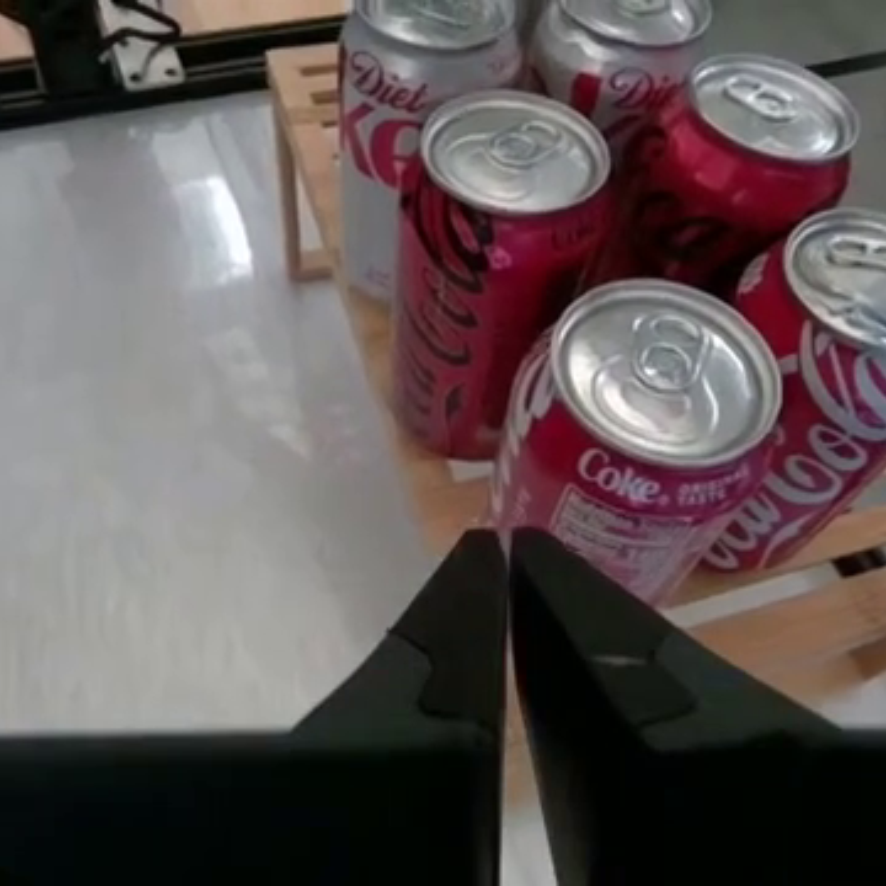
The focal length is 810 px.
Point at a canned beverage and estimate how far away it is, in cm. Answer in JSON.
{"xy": [643, 402], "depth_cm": 18.3}
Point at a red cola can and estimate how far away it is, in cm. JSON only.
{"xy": [508, 175], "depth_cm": 22.1}
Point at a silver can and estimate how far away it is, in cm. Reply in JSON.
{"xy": [611, 50], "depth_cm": 27.8}
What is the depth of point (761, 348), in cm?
19.1
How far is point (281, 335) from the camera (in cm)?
56.7
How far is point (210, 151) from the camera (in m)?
0.673
